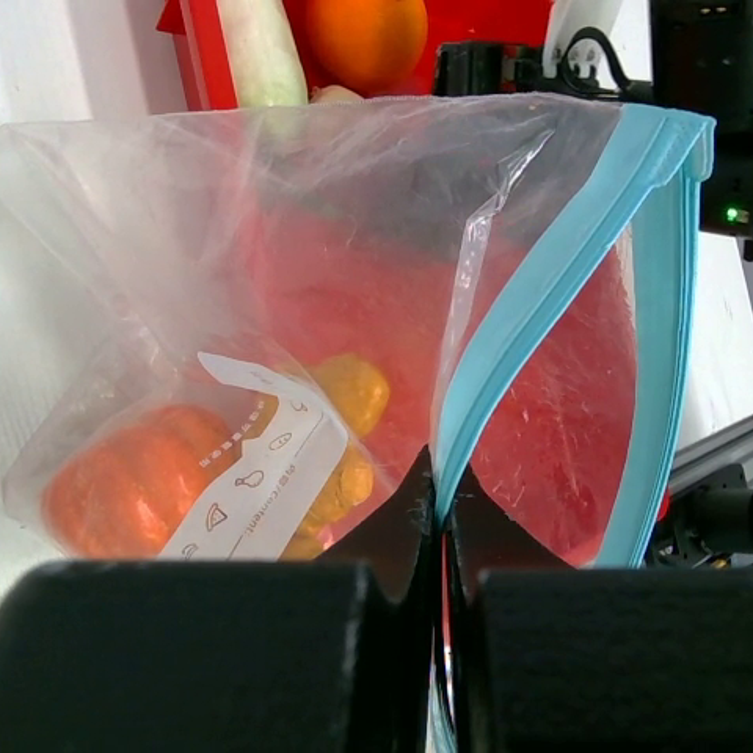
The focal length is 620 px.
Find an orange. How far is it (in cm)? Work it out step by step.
Pixel: (369, 43)
Endpoints: (312, 47), (424, 47)
Size in the image = 424 - 312 = 112 px
True size ≈ 7.0 cm
Depth = focal length * true size / size in the image = 620 * 7.0 / 112 = 38.8 cm
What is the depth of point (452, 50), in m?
0.28
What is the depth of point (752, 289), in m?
0.85
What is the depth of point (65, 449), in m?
0.28
